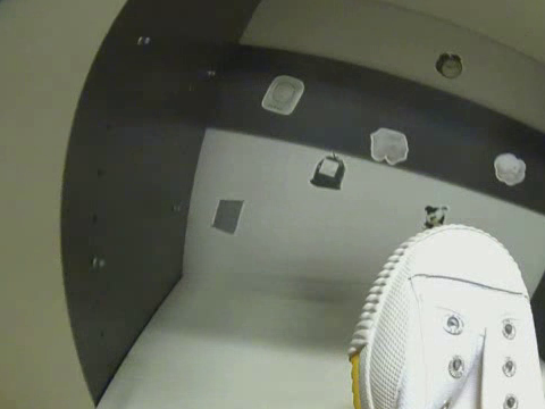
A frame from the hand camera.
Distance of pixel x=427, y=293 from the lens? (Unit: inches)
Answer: 5.6 inches
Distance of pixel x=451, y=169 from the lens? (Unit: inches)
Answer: 14.7 inches
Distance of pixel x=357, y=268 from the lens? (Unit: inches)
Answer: 16.3 inches
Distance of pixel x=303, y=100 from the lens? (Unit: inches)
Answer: 15.0 inches
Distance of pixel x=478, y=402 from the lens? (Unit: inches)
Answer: 4.5 inches
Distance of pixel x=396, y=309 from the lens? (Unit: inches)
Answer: 5.5 inches
